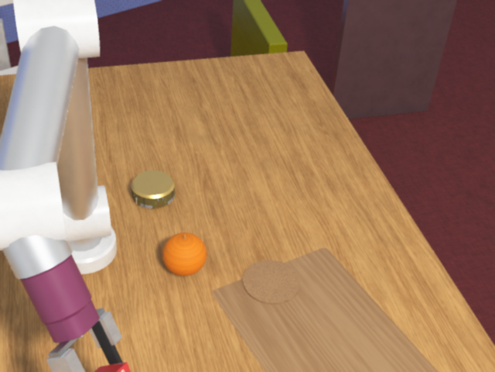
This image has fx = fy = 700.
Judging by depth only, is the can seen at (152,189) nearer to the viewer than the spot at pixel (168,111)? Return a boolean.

true

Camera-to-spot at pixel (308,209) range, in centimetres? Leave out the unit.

138

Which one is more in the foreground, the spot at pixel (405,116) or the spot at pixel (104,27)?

spot at pixel (405,116)

